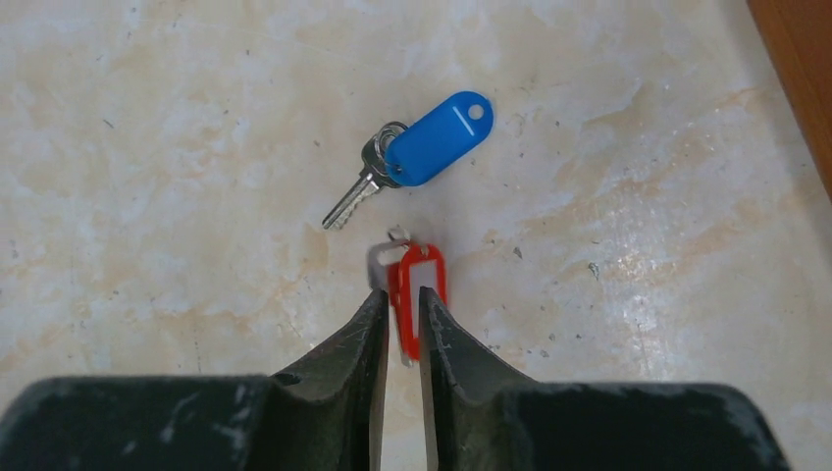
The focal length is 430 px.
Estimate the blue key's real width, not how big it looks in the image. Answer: ~0.9 in
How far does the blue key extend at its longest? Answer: ~1.9 in
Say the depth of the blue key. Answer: ~6.6 in
